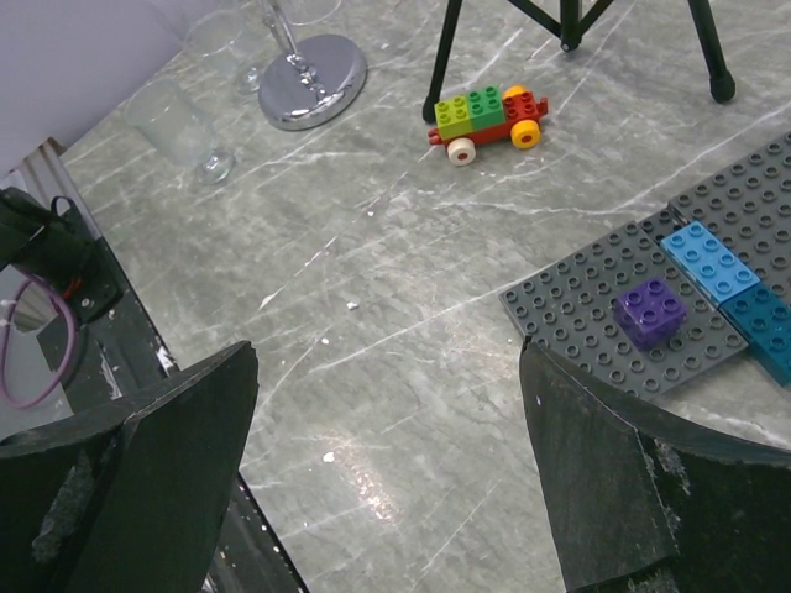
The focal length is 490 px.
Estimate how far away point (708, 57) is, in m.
0.412
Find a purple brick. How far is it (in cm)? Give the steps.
Position in the image: (649, 311)
Edge pixels: (632, 286), (667, 338)
Size in pixels = √((667 − 632)² + (338 − 286)²) = 63 px
True size ≈ 4.4 cm
Distance from the camera = focal length × true size / size in pixels = 490 × 4.4 / 63 = 34.2 cm
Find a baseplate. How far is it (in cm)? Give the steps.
Position in the image: (561, 305)
Edge pixels: (582, 249), (661, 391)
Size in pixels = √((661 − 582)² + (391 − 249)²) = 162 px
True size ≈ 12.6 cm
Distance from the camera = focal length × true size / size in pixels = 490 × 12.6 / 162 = 38.1 cm
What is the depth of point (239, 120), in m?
0.646
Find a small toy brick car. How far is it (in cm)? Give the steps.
Position in the image: (476, 117)
Edge pixels: (429, 138), (548, 107)
Size in pixels = √((548 − 429)² + (138 − 107)²) = 123 px
True size ≈ 12.0 cm
Distance from the camera = focal length × true size / size in pixels = 490 × 12.0 / 123 = 47.8 cm
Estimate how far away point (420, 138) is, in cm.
53.2
